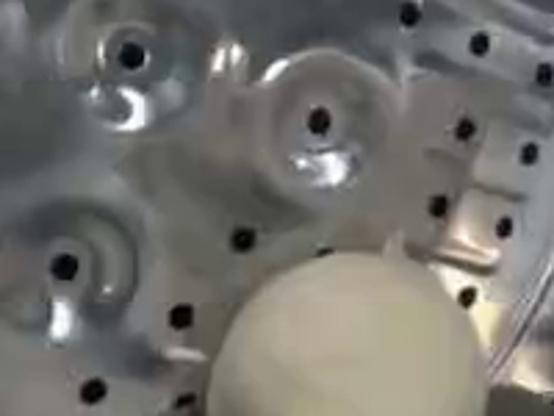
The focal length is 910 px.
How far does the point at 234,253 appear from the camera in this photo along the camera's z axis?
0.750 ft

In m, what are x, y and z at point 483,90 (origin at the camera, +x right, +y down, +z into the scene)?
(0.058, -0.033, 0.250)

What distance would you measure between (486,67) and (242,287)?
9.1cm

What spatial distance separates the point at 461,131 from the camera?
25.4 cm

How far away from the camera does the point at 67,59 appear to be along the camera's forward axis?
20.5 centimetres

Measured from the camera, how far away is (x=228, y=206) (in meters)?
0.225

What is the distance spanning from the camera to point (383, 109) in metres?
0.239

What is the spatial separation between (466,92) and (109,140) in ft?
0.326

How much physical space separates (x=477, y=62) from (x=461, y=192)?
3.7 centimetres

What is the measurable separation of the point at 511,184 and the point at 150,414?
0.119 metres

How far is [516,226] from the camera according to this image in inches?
10.33

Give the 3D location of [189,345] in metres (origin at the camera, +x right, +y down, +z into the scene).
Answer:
(-0.022, 0.035, 0.231)

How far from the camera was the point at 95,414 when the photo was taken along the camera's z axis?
22.7 cm

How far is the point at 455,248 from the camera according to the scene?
0.840 ft

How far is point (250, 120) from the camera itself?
0.223 metres

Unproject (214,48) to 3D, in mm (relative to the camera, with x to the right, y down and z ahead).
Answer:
(-14, -38, 217)

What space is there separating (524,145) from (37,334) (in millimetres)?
143
